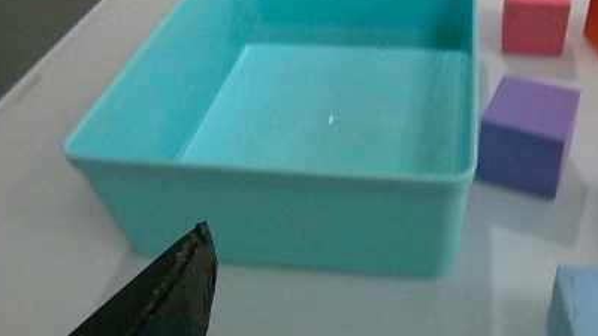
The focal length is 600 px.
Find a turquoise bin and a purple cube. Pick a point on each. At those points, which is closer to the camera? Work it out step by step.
Turquoise bin: at (293, 111), depth ≈ 53.0 cm
Purple cube: at (529, 115), depth ≈ 41.3 cm
Comparison: 41.3 < 53.0
Answer: purple cube
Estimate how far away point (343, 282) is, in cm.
38.6
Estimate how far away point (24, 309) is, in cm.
38.2
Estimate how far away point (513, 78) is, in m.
0.448
